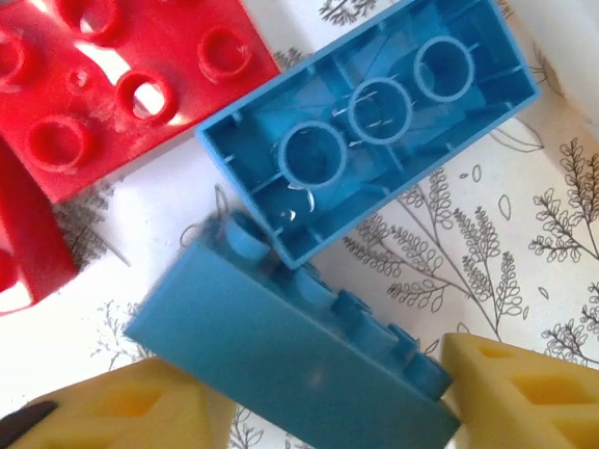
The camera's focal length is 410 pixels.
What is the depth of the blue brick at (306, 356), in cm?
7.3
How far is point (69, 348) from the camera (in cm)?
9.1
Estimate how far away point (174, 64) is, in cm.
7.2
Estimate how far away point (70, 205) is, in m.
0.09
